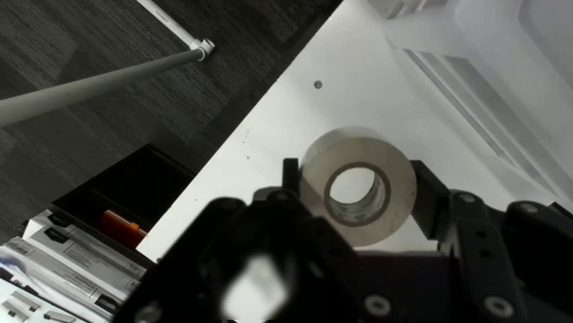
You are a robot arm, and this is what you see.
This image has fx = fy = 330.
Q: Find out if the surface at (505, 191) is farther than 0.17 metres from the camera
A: Yes
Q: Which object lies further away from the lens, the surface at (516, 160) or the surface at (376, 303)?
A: The surface at (516, 160)
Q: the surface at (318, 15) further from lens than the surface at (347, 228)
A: Yes
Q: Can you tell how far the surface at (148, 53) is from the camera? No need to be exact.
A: 1.11 metres
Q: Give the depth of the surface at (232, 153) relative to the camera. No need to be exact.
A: 0.36 metres
